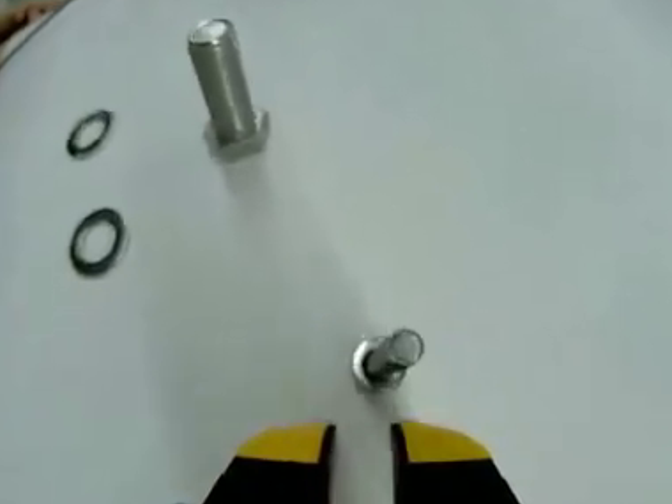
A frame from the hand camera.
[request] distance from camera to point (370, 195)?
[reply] around 165 mm
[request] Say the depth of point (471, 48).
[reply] around 212 mm
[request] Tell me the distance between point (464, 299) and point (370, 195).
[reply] around 61 mm
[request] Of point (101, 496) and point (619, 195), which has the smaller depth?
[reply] point (101, 496)
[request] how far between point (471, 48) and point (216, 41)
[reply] around 174 mm
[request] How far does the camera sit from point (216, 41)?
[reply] around 117 mm
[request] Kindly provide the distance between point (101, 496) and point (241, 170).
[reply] around 163 mm
